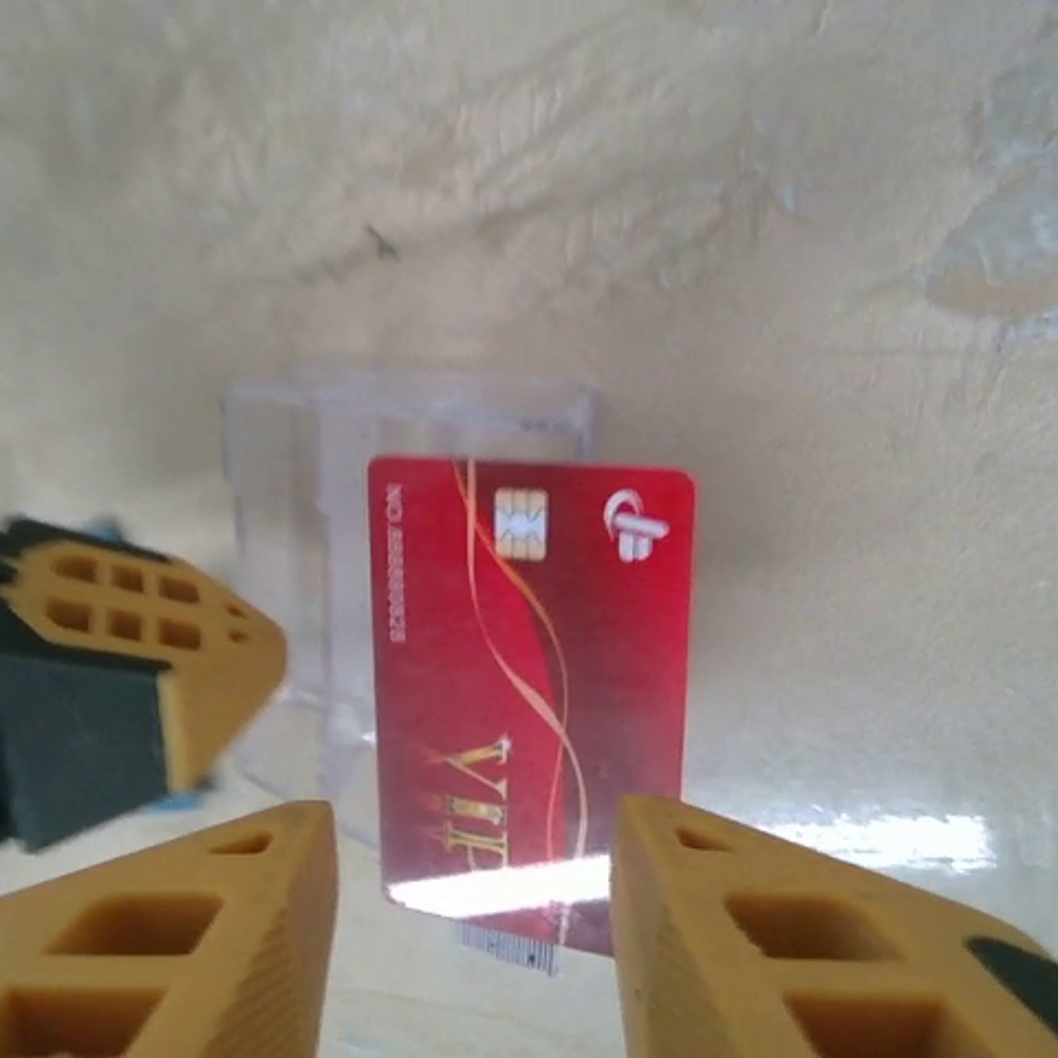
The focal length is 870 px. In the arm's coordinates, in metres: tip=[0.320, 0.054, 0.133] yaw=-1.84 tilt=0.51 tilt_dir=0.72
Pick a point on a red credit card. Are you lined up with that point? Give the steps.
Red credit card: pixel (532, 583)
Spot straight below the gripper: (610, 682)
Error right in the image ≈ -0.012 m
Error up in the image ≈ 0.015 m
Image right, in the arm's axes = (cos(yaw), sin(yaw)) = (cos(-1.84), sin(-1.84)) = (-0.266, -0.964)
Image up, in the arm's axes = (-sin(yaw), cos(yaw)) = (0.964, -0.266)
Move = error right × image right + error up × image up = -0.012 × (-0.266, -0.964) + 0.015 × (0.964, -0.266) = (0.018, 0.008) m
Target = tip + move = (0.320, 0.054) + (0.018, 0.008) = (0.338, 0.062) m
Distance to move = √(0.018² + 0.008²) = 0.01970 m
Lined up (within 0.02 m)? 0.01970 < 0.02, so yes
